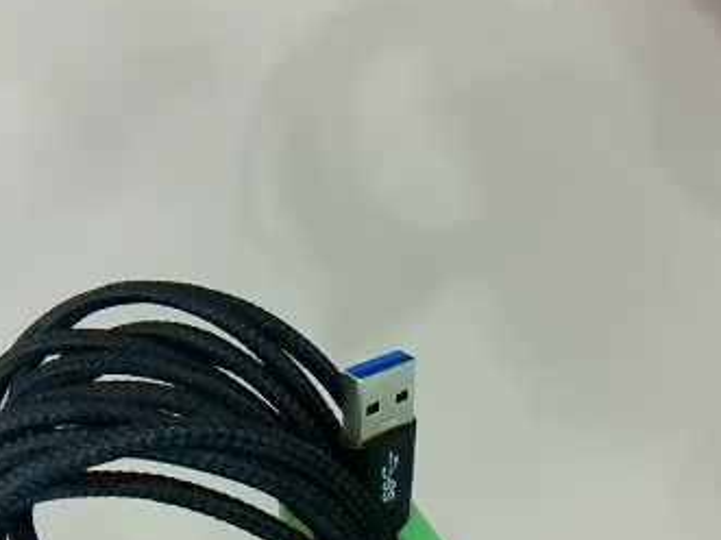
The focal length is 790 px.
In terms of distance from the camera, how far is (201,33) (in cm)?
27.9

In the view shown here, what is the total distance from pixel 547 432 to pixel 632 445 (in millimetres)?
36

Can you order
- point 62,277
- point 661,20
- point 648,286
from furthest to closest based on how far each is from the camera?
point 62,277
point 648,286
point 661,20

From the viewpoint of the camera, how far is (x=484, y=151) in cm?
28.0

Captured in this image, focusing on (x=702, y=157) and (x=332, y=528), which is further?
(x=702, y=157)

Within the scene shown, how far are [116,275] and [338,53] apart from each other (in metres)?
0.122

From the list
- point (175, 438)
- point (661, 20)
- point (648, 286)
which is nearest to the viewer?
point (175, 438)

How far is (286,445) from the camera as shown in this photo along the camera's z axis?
12.5 cm

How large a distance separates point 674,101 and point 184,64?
7.08 inches

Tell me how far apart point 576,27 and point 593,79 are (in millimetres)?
20

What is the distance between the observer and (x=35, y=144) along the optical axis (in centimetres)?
29.3

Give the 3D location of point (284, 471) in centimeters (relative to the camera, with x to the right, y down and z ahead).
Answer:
(-1.3, 3.3, 12.6)

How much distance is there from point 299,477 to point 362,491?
0.012m

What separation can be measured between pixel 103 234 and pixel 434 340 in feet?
0.444

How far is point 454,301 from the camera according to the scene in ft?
0.959

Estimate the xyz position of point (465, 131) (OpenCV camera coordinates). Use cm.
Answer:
(3.7, -5.0, 27.9)

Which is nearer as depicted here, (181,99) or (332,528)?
(332,528)

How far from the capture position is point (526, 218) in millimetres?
284

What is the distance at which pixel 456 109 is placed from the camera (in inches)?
10.94

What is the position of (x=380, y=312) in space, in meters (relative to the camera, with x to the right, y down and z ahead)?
(0.007, 0.016, 0.296)

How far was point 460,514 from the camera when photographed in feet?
1.021

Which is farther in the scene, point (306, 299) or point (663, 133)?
point (306, 299)

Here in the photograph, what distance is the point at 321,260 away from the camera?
29.4cm
